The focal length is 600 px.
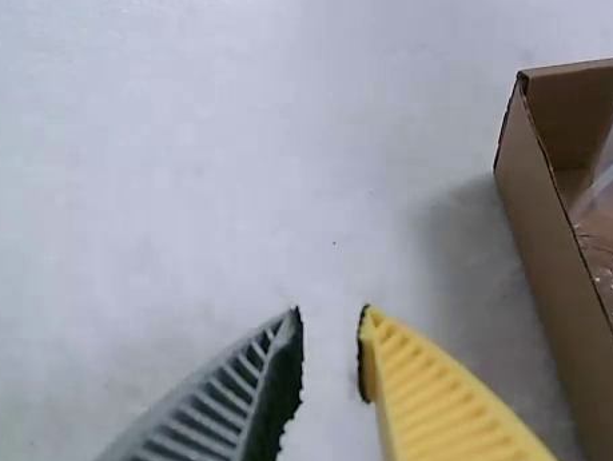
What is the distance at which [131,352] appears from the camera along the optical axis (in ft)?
0.654

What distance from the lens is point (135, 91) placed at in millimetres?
259

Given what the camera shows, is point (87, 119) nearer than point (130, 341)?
No

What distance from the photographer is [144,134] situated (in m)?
0.247

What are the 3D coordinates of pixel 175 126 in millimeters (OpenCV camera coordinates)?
(-53, -42, 248)

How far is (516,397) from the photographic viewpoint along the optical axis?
182mm

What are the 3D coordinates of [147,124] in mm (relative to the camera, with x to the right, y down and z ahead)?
(-65, -43, 249)

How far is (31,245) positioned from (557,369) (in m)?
0.184

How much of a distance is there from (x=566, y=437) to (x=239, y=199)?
13.5 cm

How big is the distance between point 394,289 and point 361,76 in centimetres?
10.0

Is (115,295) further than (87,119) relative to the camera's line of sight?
No

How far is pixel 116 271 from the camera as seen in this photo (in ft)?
0.705

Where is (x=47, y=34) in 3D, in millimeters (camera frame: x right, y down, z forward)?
(-118, -90, 282)

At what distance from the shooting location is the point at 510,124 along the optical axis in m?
0.197

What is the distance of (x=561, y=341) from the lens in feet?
0.583

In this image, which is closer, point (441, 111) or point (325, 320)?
point (325, 320)

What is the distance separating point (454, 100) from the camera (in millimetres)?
244

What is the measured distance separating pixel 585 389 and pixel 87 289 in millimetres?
161

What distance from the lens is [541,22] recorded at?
26.4 cm

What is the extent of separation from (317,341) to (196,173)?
0.274 ft

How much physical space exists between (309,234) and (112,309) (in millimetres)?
71
